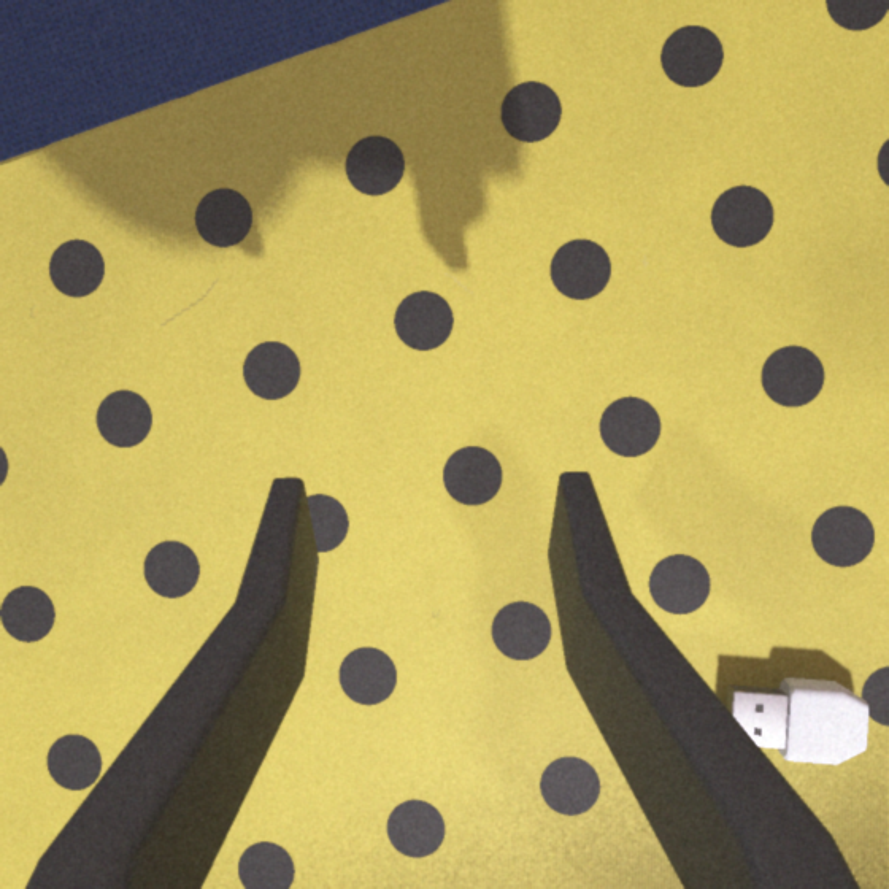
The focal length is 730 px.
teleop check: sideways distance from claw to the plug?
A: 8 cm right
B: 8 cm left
A
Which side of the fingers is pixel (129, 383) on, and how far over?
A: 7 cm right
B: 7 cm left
B
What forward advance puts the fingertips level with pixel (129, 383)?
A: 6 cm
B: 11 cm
A
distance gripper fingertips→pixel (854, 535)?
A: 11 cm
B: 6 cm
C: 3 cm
A
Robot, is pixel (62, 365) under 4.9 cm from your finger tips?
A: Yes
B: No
B
